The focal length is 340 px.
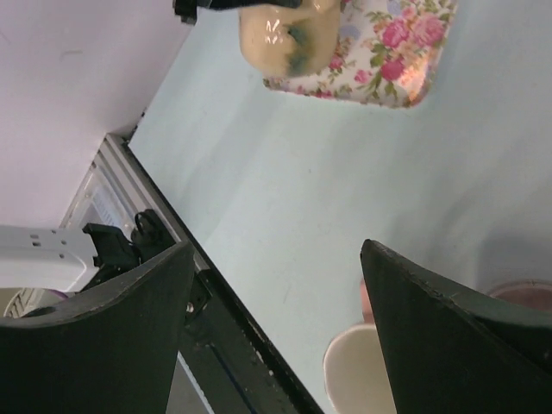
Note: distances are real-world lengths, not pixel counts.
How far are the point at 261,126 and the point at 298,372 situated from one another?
31.6 cm

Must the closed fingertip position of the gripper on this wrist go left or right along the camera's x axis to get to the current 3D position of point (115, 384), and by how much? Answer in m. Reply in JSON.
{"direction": "left", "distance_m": 0.038}

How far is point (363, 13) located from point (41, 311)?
426 millimetres

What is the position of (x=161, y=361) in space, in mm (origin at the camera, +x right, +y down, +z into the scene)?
(-39, 50, 110)

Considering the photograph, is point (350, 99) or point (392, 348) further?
point (350, 99)

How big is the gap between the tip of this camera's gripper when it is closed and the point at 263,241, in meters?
0.30

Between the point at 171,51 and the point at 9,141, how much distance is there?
1.037 feet

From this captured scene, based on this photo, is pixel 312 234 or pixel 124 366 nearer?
pixel 124 366

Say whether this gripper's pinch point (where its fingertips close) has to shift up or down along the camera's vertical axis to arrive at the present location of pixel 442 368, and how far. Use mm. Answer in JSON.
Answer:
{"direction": "down", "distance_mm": 20}

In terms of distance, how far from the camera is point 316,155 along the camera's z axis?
1.346ft

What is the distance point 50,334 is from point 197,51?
1.848 ft

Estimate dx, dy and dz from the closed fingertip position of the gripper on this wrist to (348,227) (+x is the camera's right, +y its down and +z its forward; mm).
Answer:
(78, 4, 232)

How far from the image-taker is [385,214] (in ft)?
1.18

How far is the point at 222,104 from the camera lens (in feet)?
1.64

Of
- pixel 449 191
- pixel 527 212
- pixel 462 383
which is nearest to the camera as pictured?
pixel 462 383

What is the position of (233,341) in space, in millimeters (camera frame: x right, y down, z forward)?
(-63, 179, 457)

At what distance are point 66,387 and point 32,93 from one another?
63.6cm

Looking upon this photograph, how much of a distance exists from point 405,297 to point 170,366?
0.274 ft

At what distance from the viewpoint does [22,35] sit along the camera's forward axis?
482mm

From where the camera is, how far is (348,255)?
0.38 meters

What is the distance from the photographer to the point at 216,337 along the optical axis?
473 millimetres

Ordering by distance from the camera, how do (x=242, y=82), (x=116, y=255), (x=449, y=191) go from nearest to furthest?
(x=449, y=191), (x=116, y=255), (x=242, y=82)

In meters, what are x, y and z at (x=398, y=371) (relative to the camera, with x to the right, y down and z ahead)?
(0.038, 0.052, 0.108)

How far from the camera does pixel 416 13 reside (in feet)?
1.16

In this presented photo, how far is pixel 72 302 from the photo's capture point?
0.275ft

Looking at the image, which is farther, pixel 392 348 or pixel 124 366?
pixel 392 348

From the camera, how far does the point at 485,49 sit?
31.9 cm
